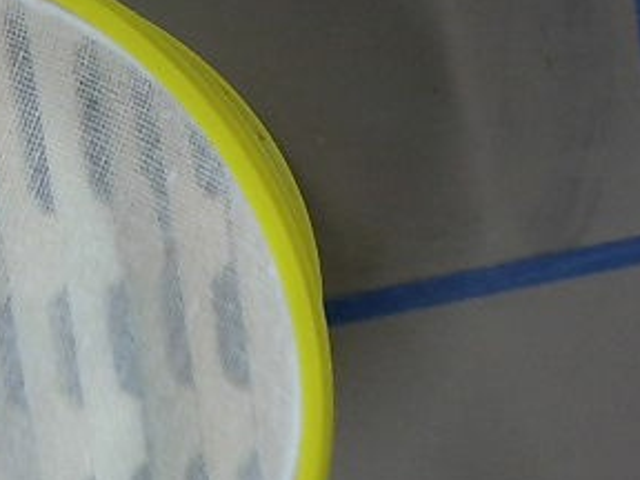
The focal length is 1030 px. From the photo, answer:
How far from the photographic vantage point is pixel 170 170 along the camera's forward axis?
0.25m

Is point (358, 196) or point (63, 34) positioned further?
point (358, 196)

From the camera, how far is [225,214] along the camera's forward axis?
251 mm

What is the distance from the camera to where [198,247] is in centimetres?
25.3

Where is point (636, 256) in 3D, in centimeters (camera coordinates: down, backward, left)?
(0.6, -34.7, -10.7)

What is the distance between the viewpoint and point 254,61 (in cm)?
33.4

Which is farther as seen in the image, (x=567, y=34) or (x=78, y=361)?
(x=567, y=34)

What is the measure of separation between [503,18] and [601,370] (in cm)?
12.4

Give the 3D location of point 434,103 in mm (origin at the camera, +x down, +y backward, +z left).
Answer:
(-45, -338, -38)

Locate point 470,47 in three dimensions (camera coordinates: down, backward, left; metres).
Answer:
(-0.063, -0.336, -0.049)

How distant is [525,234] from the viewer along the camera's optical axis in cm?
34.4

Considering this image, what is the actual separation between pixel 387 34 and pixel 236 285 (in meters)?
0.12

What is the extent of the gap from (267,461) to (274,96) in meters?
0.13

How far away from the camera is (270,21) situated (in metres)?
0.33

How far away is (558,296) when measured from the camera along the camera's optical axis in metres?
0.35

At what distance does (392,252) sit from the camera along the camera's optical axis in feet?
1.13

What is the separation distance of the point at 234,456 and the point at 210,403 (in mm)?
15

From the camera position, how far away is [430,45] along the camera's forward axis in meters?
0.34

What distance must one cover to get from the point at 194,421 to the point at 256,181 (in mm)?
75

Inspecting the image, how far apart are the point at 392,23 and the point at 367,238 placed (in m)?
0.07

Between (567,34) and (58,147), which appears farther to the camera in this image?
(567,34)
